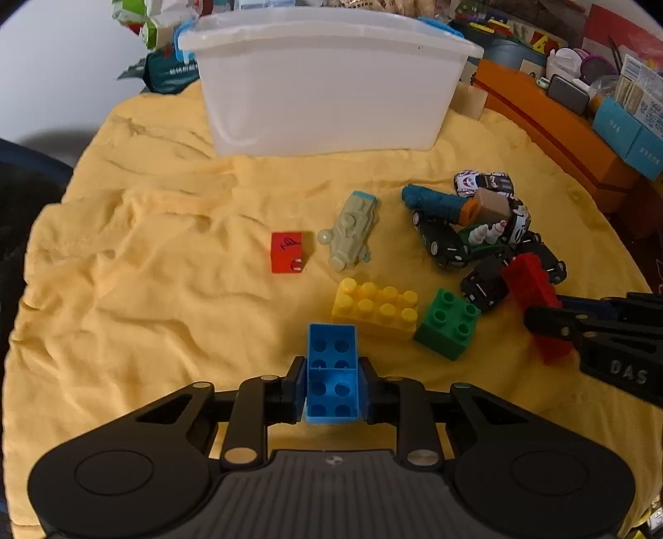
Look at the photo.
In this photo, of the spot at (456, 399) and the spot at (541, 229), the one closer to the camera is the spot at (456, 399).
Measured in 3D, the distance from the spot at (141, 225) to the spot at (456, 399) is 24.0 cm.
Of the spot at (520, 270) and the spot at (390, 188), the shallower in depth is the spot at (520, 270).
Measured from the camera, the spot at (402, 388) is 9.5 cm away.
